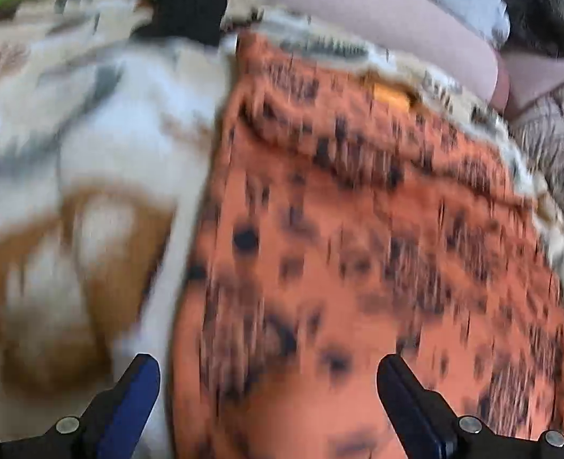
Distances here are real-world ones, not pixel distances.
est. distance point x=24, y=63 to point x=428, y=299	46 centimeters
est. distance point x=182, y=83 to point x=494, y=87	79 centimeters
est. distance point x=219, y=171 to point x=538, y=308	37 centimeters
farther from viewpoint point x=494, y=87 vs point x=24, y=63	Point x=494, y=87
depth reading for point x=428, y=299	22 centimeters
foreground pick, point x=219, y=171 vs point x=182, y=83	Point x=219, y=171
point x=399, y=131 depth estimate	34 centimeters
